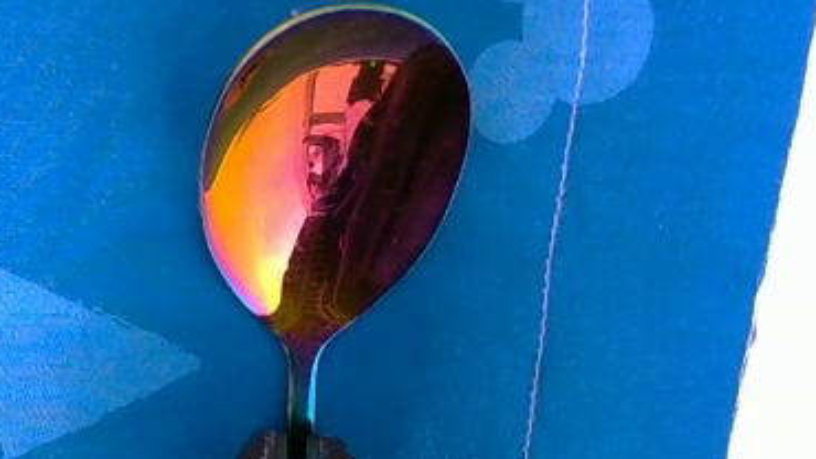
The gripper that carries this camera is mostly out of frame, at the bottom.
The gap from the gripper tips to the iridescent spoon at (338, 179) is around 5 centimetres.
